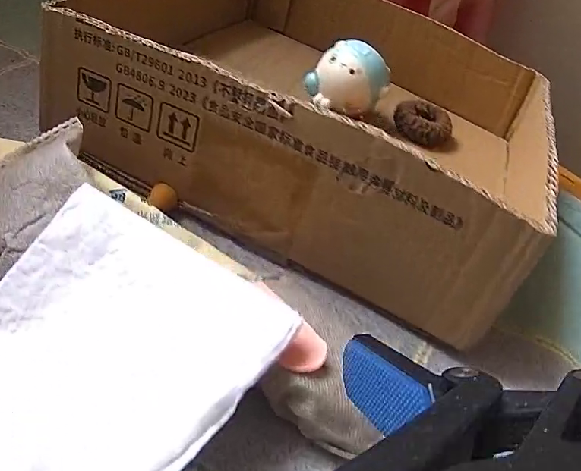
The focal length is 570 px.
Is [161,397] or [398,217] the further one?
[398,217]

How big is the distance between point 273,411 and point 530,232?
0.384 feet

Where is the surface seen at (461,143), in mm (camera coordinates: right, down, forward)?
(123, -62, 385)

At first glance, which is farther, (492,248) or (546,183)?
(546,183)

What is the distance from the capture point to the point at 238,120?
22.9 centimetres

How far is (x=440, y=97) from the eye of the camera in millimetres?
429

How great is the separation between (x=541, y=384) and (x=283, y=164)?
0.538ft

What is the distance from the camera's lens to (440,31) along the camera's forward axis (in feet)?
1.32

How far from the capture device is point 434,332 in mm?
246

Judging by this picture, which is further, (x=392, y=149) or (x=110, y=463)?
(x=392, y=149)

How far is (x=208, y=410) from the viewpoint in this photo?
0.15 m

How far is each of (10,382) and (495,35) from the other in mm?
1177

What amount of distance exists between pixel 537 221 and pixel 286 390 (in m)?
0.11

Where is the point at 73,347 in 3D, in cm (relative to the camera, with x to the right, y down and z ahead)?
(-7.0, 3.8, 17.4)

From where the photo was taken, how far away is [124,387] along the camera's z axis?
16.2cm

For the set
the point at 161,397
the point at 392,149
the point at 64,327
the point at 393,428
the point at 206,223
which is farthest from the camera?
the point at 206,223

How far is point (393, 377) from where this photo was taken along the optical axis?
0.12m

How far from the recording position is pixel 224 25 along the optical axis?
16.56 inches

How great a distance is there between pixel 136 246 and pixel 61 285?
0.03 metres

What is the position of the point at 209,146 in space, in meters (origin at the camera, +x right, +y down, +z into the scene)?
(-0.034, -0.038, 0.241)

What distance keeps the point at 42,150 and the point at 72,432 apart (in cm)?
12.2

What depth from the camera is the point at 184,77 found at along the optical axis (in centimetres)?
22.7

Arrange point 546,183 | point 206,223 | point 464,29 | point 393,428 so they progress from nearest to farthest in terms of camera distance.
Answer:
point 393,428 → point 546,183 → point 206,223 → point 464,29
